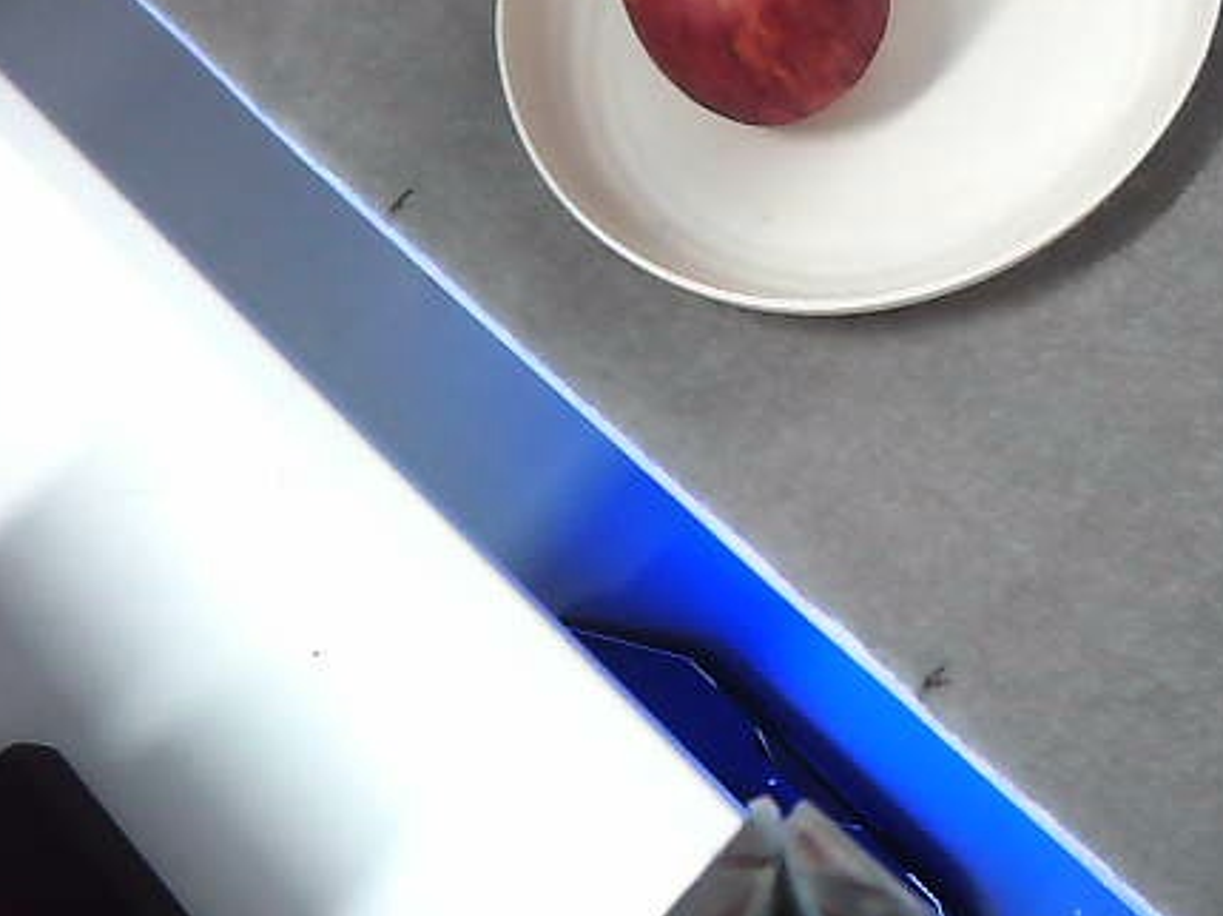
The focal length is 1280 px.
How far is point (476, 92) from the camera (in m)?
0.40
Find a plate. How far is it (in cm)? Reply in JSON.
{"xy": [1050, 41], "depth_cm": 36.1}
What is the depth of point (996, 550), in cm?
33.9
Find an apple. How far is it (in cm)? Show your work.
Pixel: (757, 18)
Endpoints: (632, 22), (885, 22)
Span in the image = 885 − 632 = 253 px
Real span ≈ 6.7 cm
Depth = focal length × real span ÷ span in the image = 1280 × 6.7 ÷ 253 = 33.9 cm
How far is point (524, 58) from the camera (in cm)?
37.4
